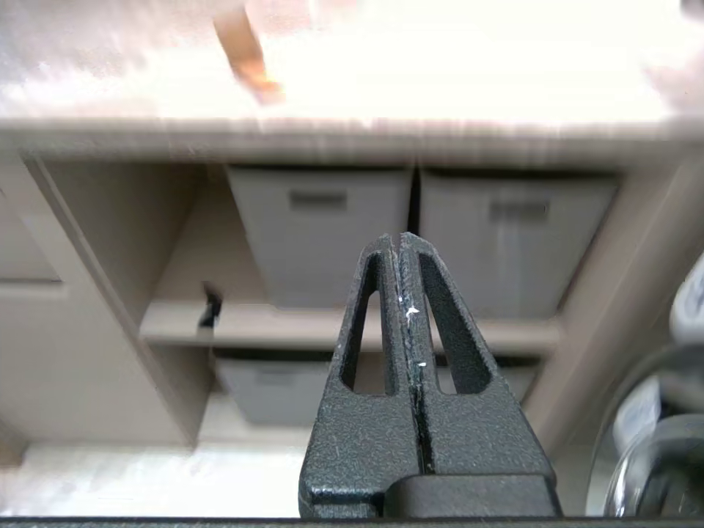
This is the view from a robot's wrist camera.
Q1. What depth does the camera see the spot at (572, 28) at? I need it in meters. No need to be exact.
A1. ~0.67 meters

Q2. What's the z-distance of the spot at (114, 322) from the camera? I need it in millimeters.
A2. ~797 millimeters

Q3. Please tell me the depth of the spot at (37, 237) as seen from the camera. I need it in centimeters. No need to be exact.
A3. ~67 centimeters

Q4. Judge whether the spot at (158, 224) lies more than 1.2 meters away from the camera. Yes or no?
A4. No

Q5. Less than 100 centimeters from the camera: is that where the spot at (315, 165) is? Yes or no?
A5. Yes

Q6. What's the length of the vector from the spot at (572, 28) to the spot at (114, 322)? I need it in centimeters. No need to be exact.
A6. ~85 centimeters

